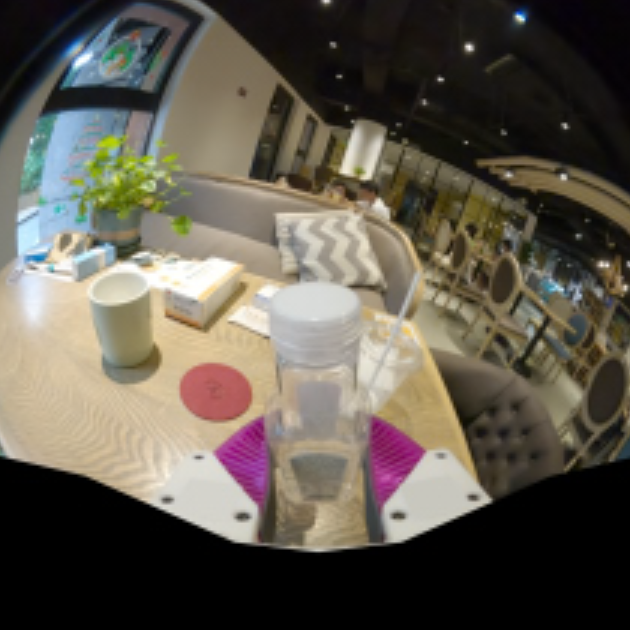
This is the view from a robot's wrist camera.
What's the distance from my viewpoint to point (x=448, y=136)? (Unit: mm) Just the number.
4048
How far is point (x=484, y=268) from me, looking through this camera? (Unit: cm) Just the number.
358.7
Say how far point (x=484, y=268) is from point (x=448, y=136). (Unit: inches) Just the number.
121.9
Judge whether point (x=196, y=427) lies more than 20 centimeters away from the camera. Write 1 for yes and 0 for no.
1
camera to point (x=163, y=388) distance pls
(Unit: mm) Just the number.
265
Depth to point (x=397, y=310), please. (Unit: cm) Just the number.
107.7
